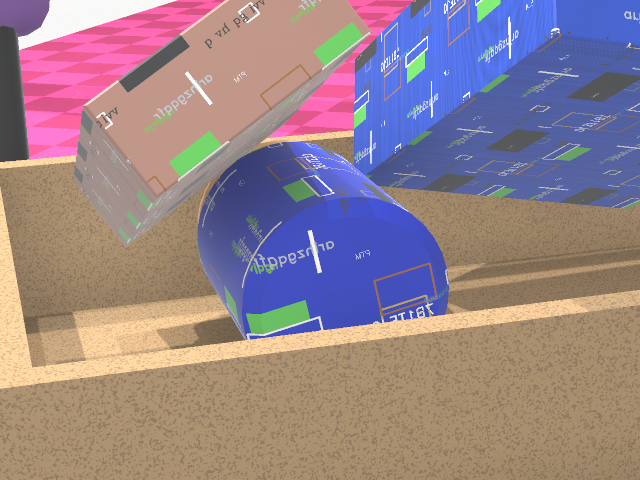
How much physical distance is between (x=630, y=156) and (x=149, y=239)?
8.79 inches

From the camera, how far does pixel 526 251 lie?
68.2 centimetres

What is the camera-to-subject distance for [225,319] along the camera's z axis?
612 mm

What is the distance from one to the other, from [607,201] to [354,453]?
0.923 ft

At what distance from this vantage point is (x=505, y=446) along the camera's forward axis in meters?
0.42

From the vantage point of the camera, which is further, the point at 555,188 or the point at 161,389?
the point at 555,188

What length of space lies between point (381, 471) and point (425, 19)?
20.9 centimetres

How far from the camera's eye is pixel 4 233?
19.88 inches

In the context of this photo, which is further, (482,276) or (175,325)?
(482,276)

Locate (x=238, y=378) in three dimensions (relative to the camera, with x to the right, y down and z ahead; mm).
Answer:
(-24, 40, 386)

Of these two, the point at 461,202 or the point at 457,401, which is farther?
the point at 461,202

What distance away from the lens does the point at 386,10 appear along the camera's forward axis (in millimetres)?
1546

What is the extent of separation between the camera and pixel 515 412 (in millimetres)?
415

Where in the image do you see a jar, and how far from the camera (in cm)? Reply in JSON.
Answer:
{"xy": [314, 245], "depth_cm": 49.6}

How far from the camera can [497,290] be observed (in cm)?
63.9

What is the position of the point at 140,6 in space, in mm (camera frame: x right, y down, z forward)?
(-466, -606, 3462)

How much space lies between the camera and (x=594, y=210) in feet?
2.25

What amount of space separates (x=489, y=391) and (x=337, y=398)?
0.05m
